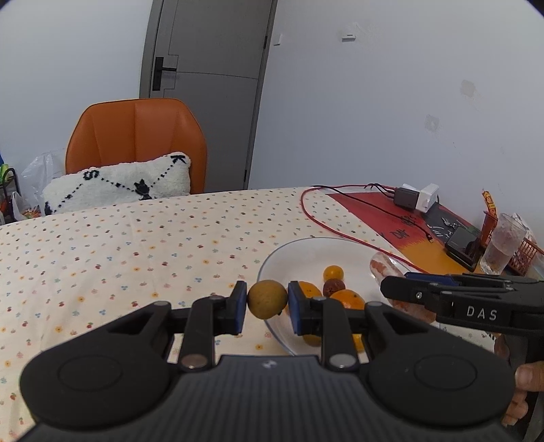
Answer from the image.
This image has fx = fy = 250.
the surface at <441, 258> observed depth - 412 mm
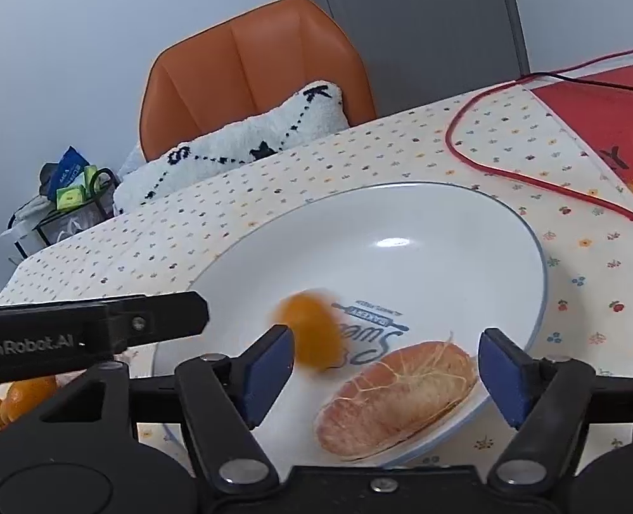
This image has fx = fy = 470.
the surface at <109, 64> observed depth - 1784 mm
